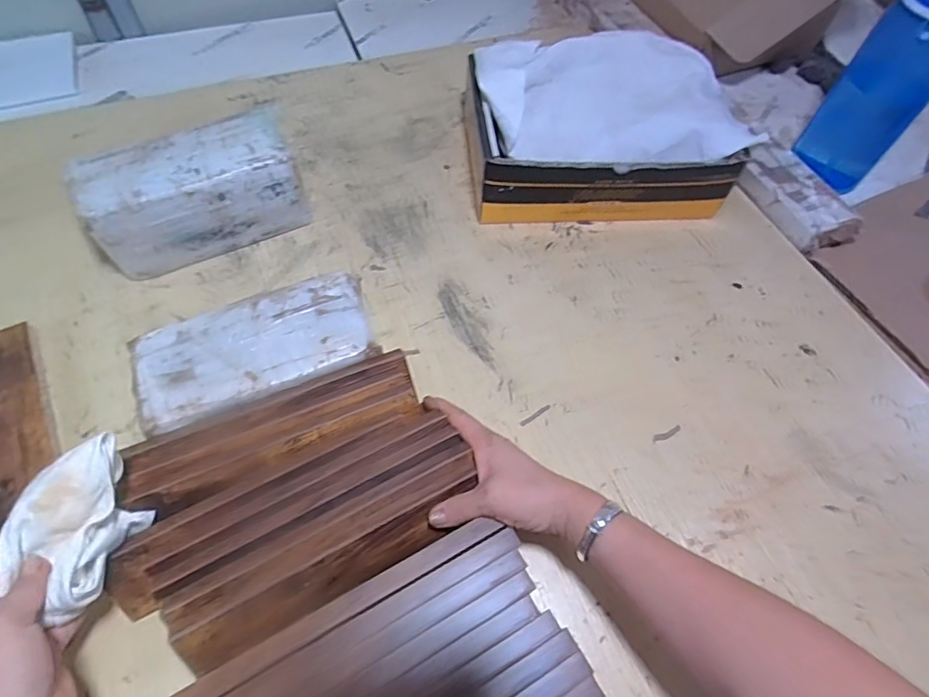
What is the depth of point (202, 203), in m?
0.528
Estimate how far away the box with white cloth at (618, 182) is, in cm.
65.6
